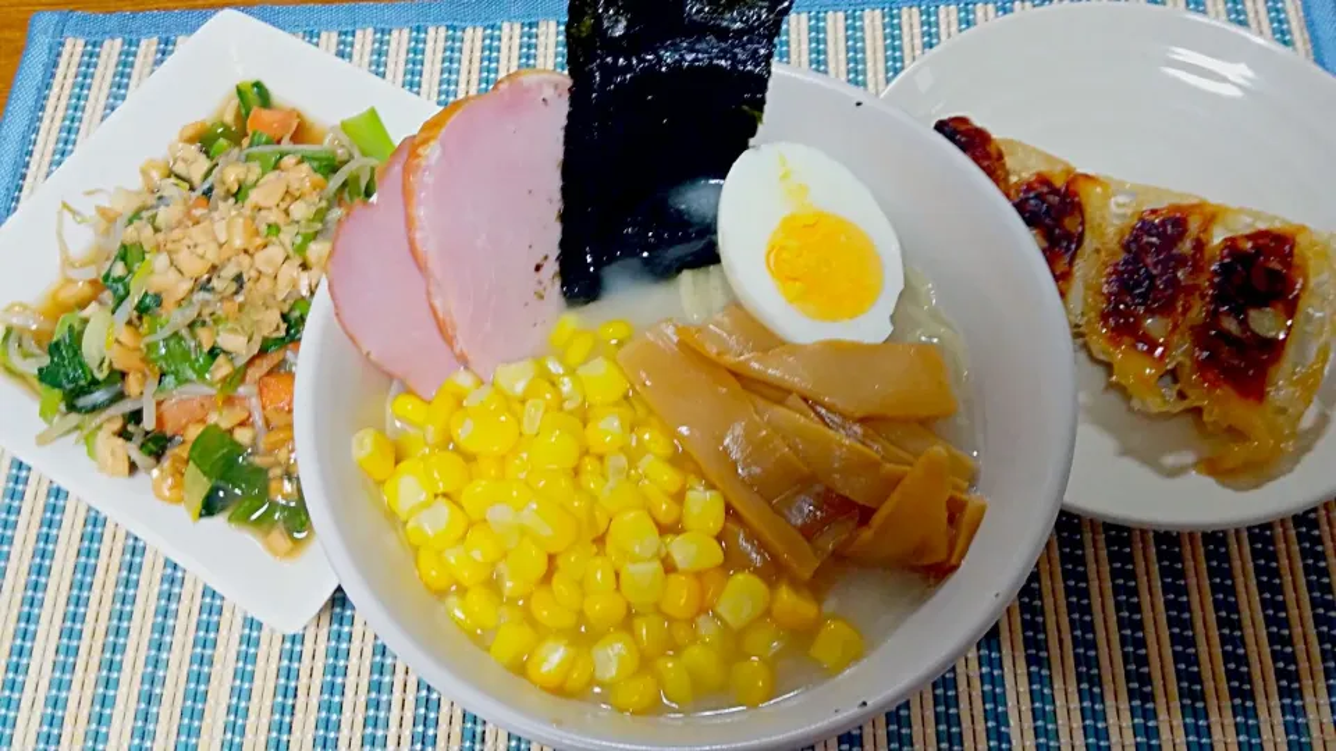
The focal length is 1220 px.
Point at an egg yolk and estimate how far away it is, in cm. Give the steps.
Pixel: (824, 264)
Endpoints: (778, 225), (871, 305)
Size in pixels = sqrt((871 - 778)**2 + (305 - 225)**2) = 123 px
Physical size ~ 3.0 cm
Distance from the camera = focal length * physical size / size in pixels = 1220 * 3.0 / 123 = 29.8 cm
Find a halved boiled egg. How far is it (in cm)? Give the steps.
Pixel: (807, 246)
Endpoints: (742, 153), (877, 341)
Size in pixels = sqrt((877 - 742)**2 + (341 - 153)**2) = 231 px
Physical size ~ 5.6 cm
Distance from the camera = focal length * physical size / size in pixels = 1220 * 5.6 / 231 = 29.6 cm
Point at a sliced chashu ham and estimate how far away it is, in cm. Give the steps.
Pixel: (491, 216)
Endpoints: (480, 374), (505, 77)
Size in pixels = sqrt((505 - 480)**2 + (374 - 77)**2) = 298 px
Physical size ~ 6.9 cm
Distance from the camera = focal length * physical size / size in pixels = 1220 * 6.9 / 298 = 28.2 cm
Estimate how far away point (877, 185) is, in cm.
29.4
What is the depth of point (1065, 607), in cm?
30.8
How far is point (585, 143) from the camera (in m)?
0.284
